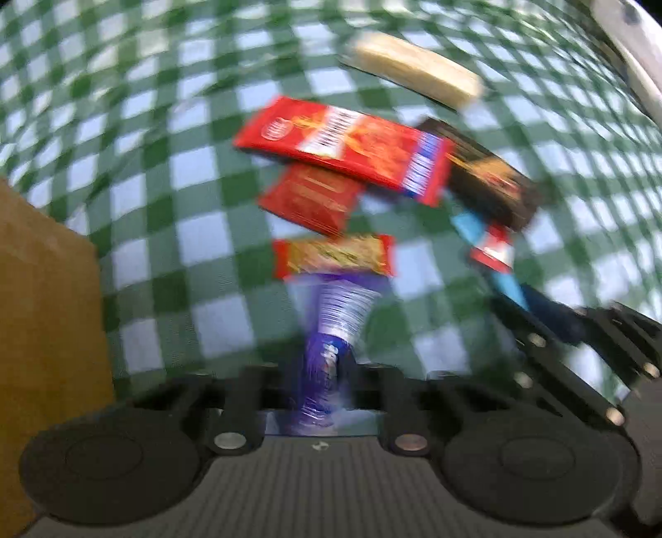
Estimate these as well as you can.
Which is closer: pixel [519, 91], pixel [88, 320]?
Answer: Pixel [88, 320] is nearer the lens.
Which is closer: pixel [155, 238], pixel [83, 436]?
Answer: Pixel [83, 436] is nearer the lens.
Which is closer: pixel [566, 136], pixel [462, 429]?
Answer: Pixel [462, 429] is nearer the lens.
What's the distance to pixel [64, 234] from the camera position?
Answer: Its depth is about 14.5 cm.
need distance pixel [83, 436] to pixel [566, 136]
Answer: About 40.1 cm apart.
How far apart, point to point, are pixel [88, 320] and pixel [462, 429]?
Answer: My estimate is 20.3 cm.
